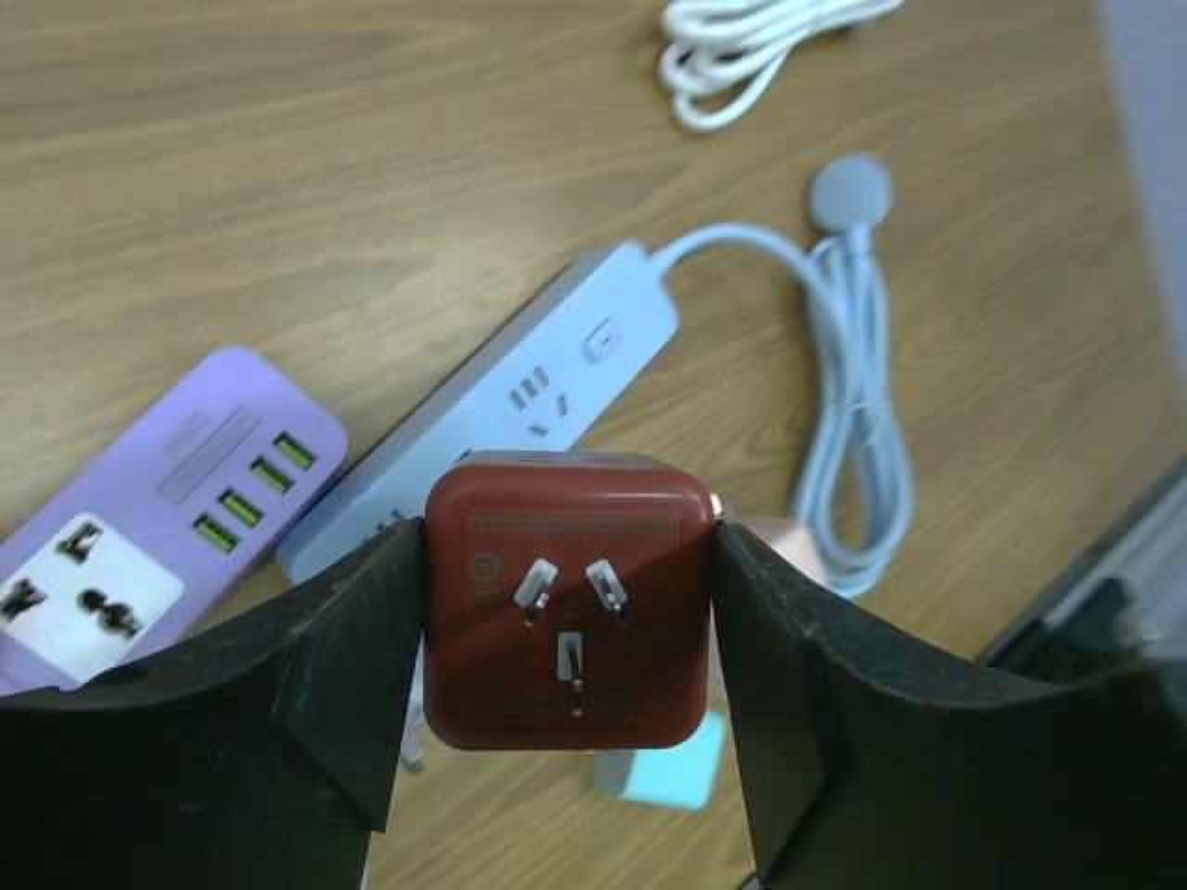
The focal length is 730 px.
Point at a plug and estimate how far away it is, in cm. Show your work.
Pixel: (566, 638)
Edges: (431, 600), (708, 603)
Size in pixels = sqrt((708 - 431)^2 + (603 - 600)^2) = 277 px
True size ≈ 5.2 cm
Distance from the camera = focal length * true size / size in pixels = 730 * 5.2 / 277 = 13.7 cm
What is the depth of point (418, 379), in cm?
26.9
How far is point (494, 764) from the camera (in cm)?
28.1
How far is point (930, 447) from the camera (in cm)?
42.1
